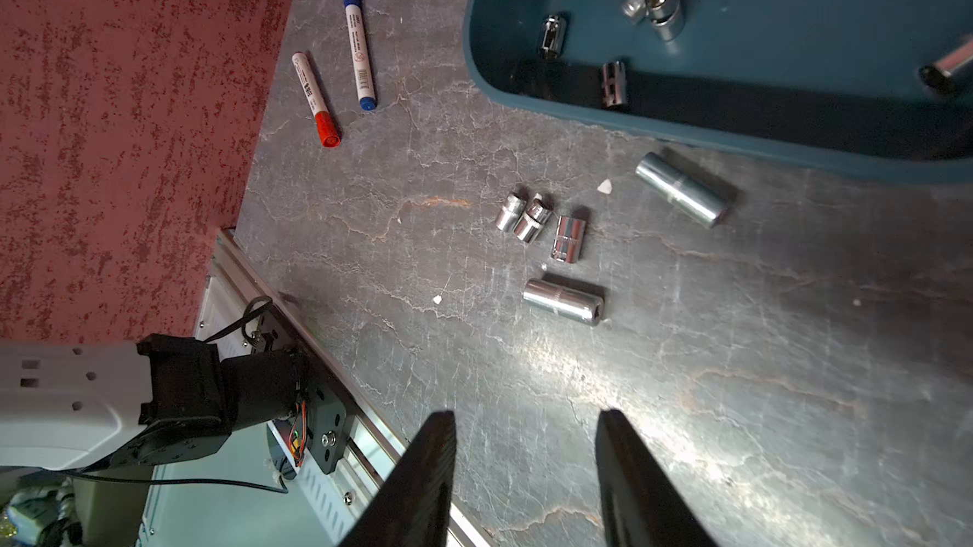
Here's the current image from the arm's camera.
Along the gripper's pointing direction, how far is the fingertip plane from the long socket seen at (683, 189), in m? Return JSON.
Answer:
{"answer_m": 0.113}
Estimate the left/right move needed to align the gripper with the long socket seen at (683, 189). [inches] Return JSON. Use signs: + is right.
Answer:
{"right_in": 3.2}
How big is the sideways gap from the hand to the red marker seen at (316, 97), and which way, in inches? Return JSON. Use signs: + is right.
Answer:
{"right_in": -9.0}
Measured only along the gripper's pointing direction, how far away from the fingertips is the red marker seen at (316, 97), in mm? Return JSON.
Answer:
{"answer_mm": 363}
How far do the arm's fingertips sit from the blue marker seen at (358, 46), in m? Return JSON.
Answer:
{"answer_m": 0.389}
